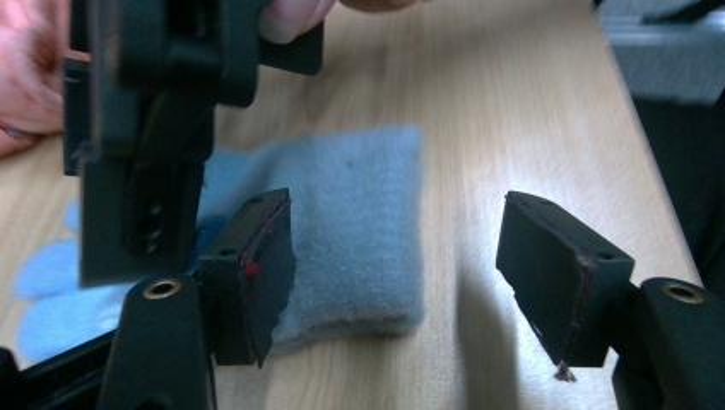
- Which is the closer of the two, the spot at pixel <515, 154> or the spot at pixel <141, 171>? Answer in a sentence.
- Of the two, the spot at pixel <515, 154> and the spot at pixel <141, 171>, the one nearest the camera is the spot at pixel <141, 171>.
- Identify the one closer to the camera: the spot at pixel <619, 154> or the spot at pixel <515, 16>. Answer in a sentence.
- Measured from the camera, the closer of the spot at pixel <619, 154> and the spot at pixel <515, 16> is the spot at pixel <619, 154>.
- What's the distance between the spot at pixel <599, 91> and the spot at pixel <306, 289>? Answer in a sentence.
- The distance from the spot at pixel <599, 91> to the spot at pixel <306, 289> is 5.5 inches.
- Need to know the nearer one: the spot at pixel <306, 289> or the spot at pixel <599, 91>. Answer in a sentence.
- Of the spot at pixel <599, 91> and the spot at pixel <306, 289>, the one nearer the lens is the spot at pixel <306, 289>.
